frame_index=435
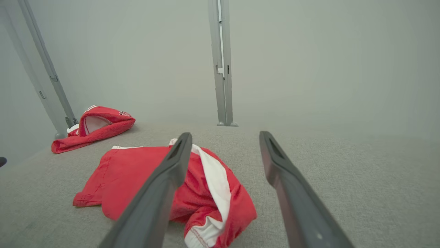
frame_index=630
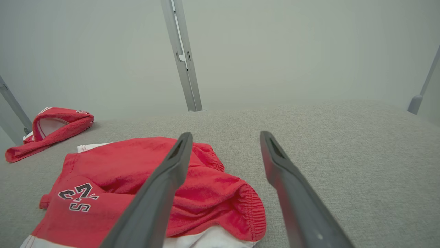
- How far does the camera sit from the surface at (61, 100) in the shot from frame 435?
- 39.9 inches.
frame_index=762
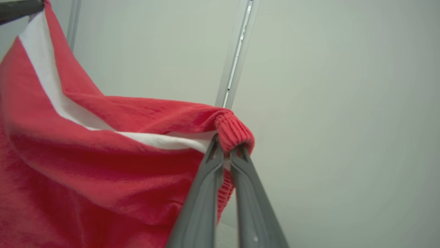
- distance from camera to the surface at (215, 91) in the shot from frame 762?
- 30.0 inches.
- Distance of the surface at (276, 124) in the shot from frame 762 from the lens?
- 27.6 inches.
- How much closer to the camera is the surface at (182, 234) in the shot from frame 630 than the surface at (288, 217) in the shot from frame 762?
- 20.9 inches.
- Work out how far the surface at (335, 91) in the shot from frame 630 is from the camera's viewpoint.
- 28.0 inches.
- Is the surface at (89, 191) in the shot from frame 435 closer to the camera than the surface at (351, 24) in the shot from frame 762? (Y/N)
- Y.
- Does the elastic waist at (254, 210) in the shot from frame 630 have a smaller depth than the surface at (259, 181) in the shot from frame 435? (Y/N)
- Y.
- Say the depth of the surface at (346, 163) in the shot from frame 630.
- 9.8 inches.
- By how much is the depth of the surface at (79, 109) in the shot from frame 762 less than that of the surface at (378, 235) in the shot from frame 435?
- 2.5 inches.
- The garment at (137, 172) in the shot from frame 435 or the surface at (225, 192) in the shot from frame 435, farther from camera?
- The garment at (137, 172) in the shot from frame 435.
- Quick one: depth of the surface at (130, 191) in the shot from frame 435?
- 9.4 inches.
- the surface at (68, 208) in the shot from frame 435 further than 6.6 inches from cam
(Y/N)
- Y.
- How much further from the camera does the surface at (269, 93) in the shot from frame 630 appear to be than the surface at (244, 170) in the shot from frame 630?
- 19.3 inches.
